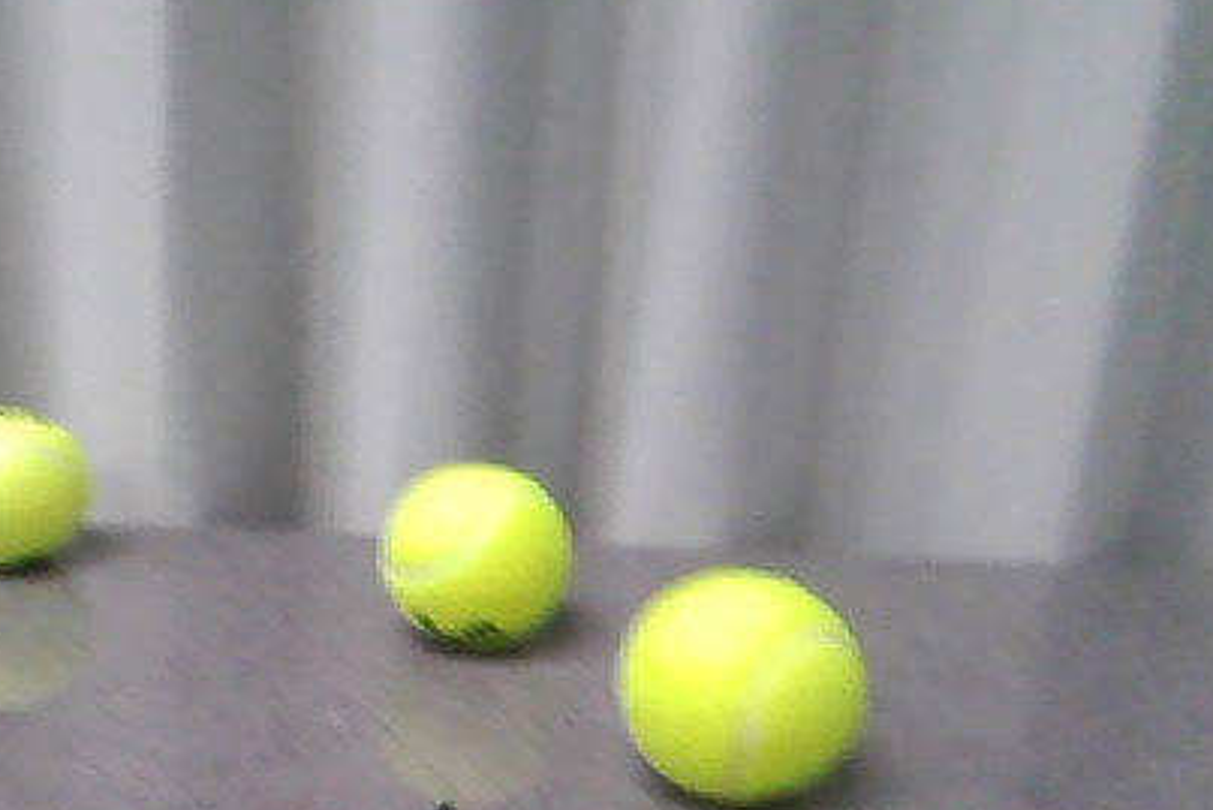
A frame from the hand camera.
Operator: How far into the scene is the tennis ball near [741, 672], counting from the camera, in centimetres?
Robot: Approximately 40.5 cm
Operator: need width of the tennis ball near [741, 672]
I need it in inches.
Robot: Approximately 2.7 in
